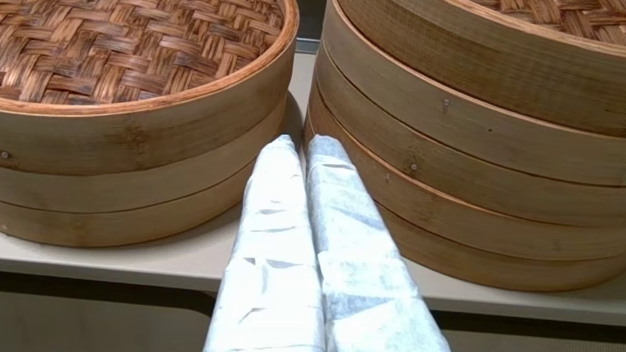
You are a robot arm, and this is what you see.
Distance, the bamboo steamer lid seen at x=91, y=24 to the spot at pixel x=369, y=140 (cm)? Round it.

around 19 cm

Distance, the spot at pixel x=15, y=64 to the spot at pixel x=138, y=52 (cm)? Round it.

around 7 cm

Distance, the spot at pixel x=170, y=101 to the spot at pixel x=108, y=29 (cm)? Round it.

around 10 cm

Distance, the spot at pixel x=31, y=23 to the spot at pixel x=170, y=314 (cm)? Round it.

around 21 cm

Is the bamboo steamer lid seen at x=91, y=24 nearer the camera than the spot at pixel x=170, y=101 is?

nope

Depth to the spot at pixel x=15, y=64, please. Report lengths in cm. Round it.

around 29 cm

